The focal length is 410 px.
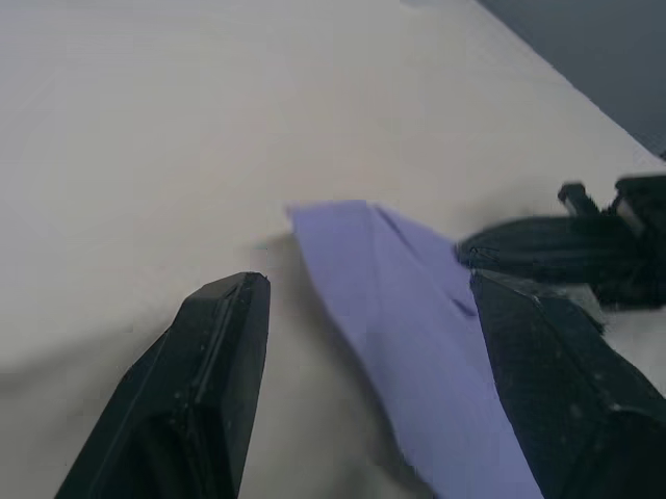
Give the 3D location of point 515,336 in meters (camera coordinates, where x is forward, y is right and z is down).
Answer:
(0.077, 0.034, 0.017)

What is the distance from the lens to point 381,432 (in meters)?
0.119

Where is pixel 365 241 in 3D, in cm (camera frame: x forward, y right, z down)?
(14.7, 1.2, -0.2)

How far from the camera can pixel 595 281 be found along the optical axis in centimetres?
17.6

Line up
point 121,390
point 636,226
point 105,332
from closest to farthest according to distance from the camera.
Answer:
point 121,390, point 105,332, point 636,226

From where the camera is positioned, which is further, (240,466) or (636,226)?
(636,226)

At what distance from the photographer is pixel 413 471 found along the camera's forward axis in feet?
0.365

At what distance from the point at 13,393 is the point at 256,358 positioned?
0.187 ft

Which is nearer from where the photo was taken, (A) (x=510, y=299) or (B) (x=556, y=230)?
(A) (x=510, y=299)

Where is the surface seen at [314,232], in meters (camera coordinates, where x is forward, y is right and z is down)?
(0.143, -0.006, -0.006)

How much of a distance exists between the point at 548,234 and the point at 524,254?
0.016 metres

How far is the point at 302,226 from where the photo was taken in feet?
0.476

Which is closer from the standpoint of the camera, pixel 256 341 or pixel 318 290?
pixel 256 341

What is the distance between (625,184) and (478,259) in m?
0.071

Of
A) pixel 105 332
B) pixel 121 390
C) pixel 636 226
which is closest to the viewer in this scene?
pixel 121 390

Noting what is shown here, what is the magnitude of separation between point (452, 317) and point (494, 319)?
6.3cm

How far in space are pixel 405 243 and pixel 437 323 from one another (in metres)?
0.032

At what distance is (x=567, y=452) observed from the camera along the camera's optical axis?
0.062 metres

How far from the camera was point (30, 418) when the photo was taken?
8.8 centimetres

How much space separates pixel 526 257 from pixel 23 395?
180 mm

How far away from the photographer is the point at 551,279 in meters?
0.180

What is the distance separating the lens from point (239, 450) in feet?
0.225

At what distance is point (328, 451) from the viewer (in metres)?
0.109
